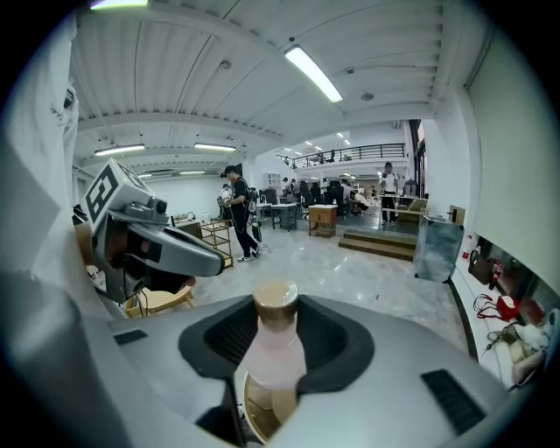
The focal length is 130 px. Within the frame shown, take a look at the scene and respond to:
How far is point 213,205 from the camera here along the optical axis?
5.73 metres

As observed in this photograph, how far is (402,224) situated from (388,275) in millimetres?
2168

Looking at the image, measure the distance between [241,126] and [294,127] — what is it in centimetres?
136.9

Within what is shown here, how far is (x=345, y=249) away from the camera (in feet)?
7.83

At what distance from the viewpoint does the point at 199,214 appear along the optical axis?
17.366 feet

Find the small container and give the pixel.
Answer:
(275,354)

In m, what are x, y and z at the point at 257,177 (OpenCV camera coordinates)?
(-0.867, -2.019, 4.899)

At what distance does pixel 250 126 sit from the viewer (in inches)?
107.89

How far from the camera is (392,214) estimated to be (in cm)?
280.0

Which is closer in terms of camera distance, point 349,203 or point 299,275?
point 299,275

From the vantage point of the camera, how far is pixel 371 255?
6.689ft

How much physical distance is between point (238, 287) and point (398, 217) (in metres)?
4.13

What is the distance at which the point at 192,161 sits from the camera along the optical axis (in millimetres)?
4392

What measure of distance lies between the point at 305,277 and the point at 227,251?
1.70m

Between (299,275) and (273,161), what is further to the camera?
(273,161)

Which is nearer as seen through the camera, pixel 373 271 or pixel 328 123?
pixel 373 271

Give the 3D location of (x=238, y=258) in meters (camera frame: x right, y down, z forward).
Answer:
(-0.764, 0.540, 2.346)

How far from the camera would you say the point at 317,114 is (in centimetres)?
234.2
